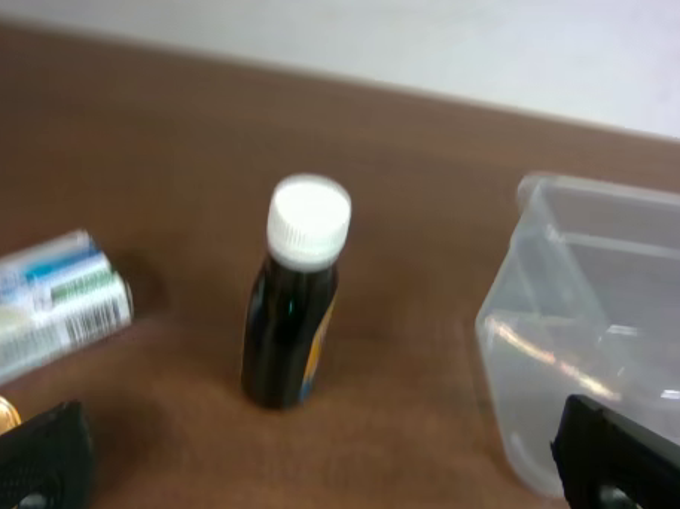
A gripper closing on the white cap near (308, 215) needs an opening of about twenty-nine millimetres.
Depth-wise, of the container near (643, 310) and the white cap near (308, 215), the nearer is the white cap.
